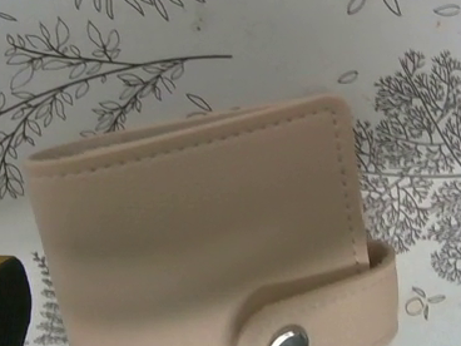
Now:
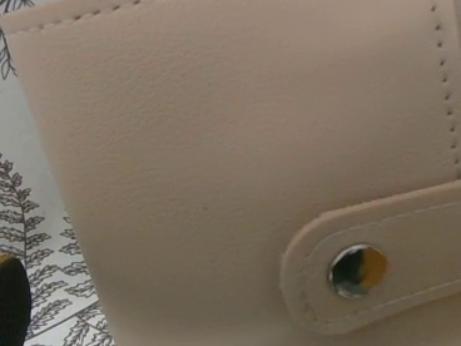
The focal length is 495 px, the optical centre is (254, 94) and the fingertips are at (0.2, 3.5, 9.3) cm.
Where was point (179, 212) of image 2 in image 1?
[155, 312]
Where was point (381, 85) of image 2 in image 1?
[301, 217]
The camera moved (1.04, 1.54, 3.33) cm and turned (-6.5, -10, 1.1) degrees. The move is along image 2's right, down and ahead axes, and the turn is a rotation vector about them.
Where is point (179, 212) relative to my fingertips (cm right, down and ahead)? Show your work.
Same point in image 1: (155, 312)
Lens distortion: small
Corrected for the turn = (155, 312) rotated by (6.5, 10, -1.1) degrees = (248, 245)
Disparity in x = 248 - 179 = 69 px
Pixels from centre = 248 - 254 = -6 px
Depth = (focal length * move right - pixels from centre * move ahead) / disparity = (495 * 1.04 - (-6) * 3.33) / 69 = (514.8 - (-19.98)) / 69 = 534.78 / 69 = 7.8 cm
Right of the camera = (x - centre x) * depth / focal length = (179 - 254) * 7.8 / 495 = -1.2 cm
Down from the camera = (y - centre y) * depth / focal length = (212 - 94) * 7.8 / 495 = 1.9 cm
Offset = (right, down, depth) - fingertips = (-1.2, 1.9, 7.8) - (0.2, 3.5, 9.3) = (-1.4, -1.6, -1.5) cm
Between the fingers? no
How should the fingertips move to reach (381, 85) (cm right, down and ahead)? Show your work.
Same point in image 1: (301, 217)
Lens distortion: small
Corrected for the turn = (301, 217) rotated by (6.5, 10, -1.1) degrees = (391, 160)
Disparity in y = 160 - 85 = 75 px
Pixels from centre = 160 - 94 = 66 px
Depth = (focal length * move down - pixels from centre * move ahead) / disparity = (495 * 1.54 - 66 * 3.33) / 75 = (762.3 - 219.78) / 75 = 542.52 / 75 = 7.2 cm
Right of the camera = (x - centre x) * depth / focal length = (381 - 254) * 7.2 / 495 = 1.8 cm
Down from the camera = (y - centre y) * depth / focal length = (85 - 94) * 7.2 / 495 = -0.1 cm
Offset = (right, down, depth) - fingertips = (1.8, -0.1, 7.2) - (0.2, 3.5, 9.3) = (1.6, -3.6, -2.1) cm
Between the fingers? no
